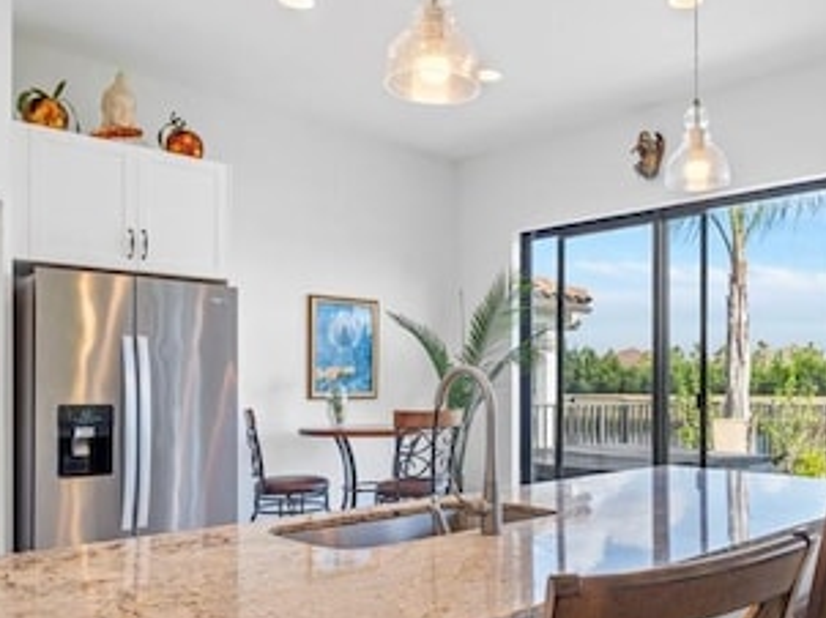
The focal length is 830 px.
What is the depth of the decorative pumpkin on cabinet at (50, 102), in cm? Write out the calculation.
Endpoints: (14, 108), (73, 108)
True span ≈ 25.3 cm
Span in pixels = 73 - 14 = 59 px
Distance from the camera = focal length × true span / span in pixels = 830 × 25.3 / 59 = 355.9 cm
